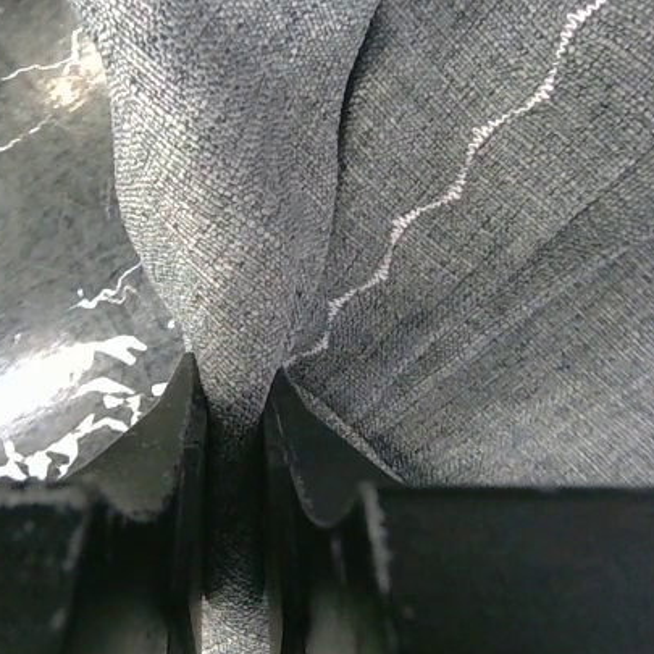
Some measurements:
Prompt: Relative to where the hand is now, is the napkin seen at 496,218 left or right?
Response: right

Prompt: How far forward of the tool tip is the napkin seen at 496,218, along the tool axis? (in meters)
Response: 0.011

